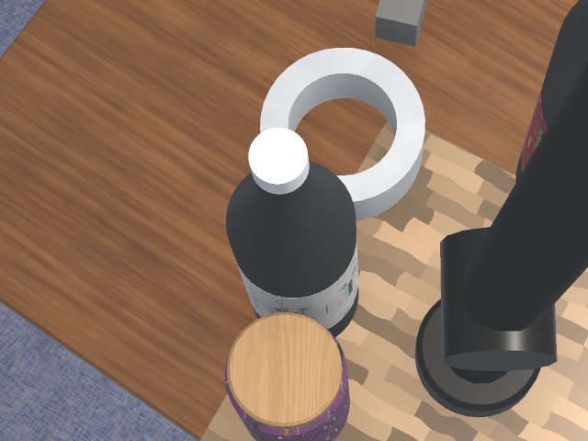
distance from the jar at [288, 379] to the bottle at [294, 233] in cm?
=> ~11.5 centimeters
I wonder if the bottle at [294, 233] is further away from the camera than the surface at [118, 242].
=> no
Is the distance from the camera to the surface at [306, 203] smaller than the distance from the camera to the surface at [180, 426]?
=> yes
Give me the range from the camera to the jar at [288, 379]. Give it in cm.
=> ~84.0 centimeters
is the surface at [343, 334] more distant from the lens than the surface at [297, 232]
=> yes
Estimate depth: the surface at [219, 113]. Give it in cm.
=> ~103.4 centimeters
depth of the surface at [243, 192]
Give it in cm.
=> ~79.4 centimeters
